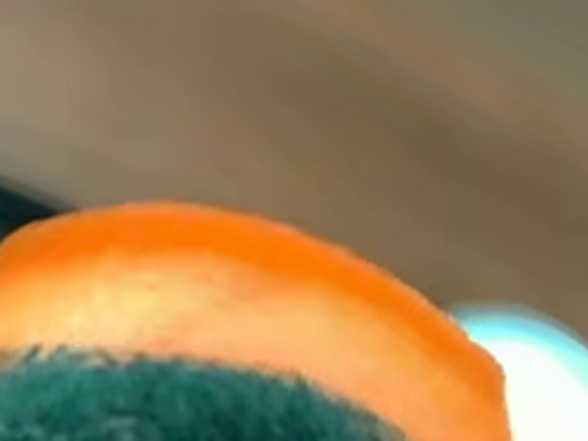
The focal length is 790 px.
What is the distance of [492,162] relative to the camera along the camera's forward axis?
53.3 cm

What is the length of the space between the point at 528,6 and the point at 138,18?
0.264 metres

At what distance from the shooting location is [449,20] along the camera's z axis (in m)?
0.553

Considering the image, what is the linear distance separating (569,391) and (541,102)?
0.708 feet

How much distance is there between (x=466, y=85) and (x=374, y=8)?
0.263 ft

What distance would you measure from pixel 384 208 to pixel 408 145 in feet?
0.165

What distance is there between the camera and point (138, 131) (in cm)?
44.3

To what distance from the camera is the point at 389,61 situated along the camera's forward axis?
533mm

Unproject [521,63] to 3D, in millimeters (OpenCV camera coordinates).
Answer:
(154, -106, 567)

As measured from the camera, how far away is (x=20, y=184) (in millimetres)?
404

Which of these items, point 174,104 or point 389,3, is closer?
point 174,104

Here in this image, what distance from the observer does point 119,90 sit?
448mm

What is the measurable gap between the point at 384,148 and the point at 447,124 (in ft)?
0.176

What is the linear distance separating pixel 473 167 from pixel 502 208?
1.27 inches

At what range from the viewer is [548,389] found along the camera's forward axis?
0.448 metres

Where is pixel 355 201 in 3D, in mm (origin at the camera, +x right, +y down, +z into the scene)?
(35, -11, 479)

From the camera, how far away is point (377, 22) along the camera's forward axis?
1.777ft

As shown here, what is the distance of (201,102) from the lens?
18.31 inches

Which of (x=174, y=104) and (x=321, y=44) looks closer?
(x=174, y=104)

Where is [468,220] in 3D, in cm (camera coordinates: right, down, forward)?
(10.8, 0.1, 50.6)
